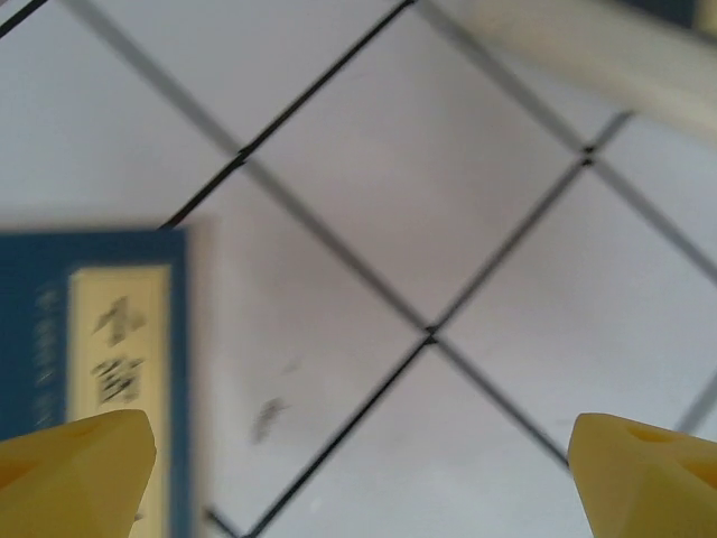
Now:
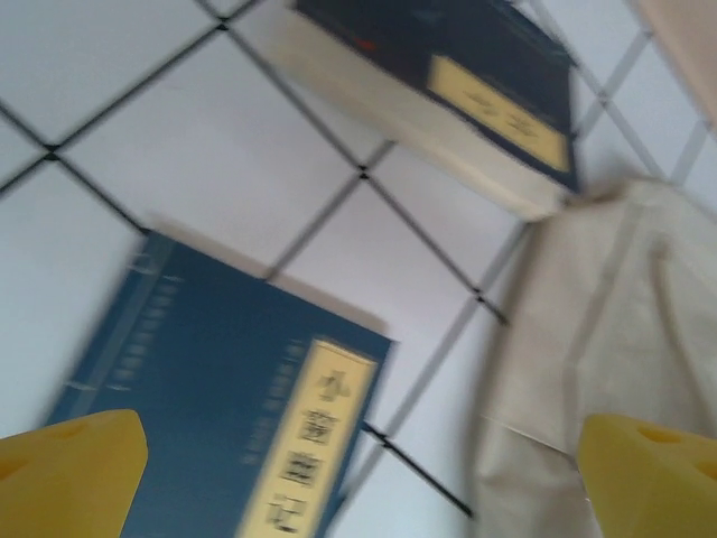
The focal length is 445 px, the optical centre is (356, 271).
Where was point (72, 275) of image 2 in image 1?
[258, 286]
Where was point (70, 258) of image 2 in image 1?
[257, 268]
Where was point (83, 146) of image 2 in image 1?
[270, 148]
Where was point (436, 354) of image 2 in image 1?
[698, 402]
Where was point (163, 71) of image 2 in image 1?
[349, 58]
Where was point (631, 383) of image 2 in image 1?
out of view
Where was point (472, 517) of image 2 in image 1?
out of view
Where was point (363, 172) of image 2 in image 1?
[588, 156]
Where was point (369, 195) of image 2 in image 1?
[596, 186]
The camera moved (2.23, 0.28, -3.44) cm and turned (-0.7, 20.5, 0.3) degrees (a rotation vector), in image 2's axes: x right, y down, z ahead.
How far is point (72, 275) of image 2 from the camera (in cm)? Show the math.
Same point in image 1: (258, 286)
Lens distortion: small
With the camera's turn undone = (258, 286) rotated by (0.7, -20.5, -0.3) degrees = (68, 284)
Shift in y = 284 − 275 = 9 px, too small to triangulate
Estimated depth ≈ 17.7 cm
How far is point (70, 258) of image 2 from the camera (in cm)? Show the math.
Same point in image 1: (257, 268)
Lens distortion: small
With the camera's turn undone = (257, 268) rotated by (0.7, -20.5, -0.3) degrees = (66, 263)
Shift in y = 263 − 258 = 5 px, too small to triangulate
Estimated depth ≈ 17.7 cm
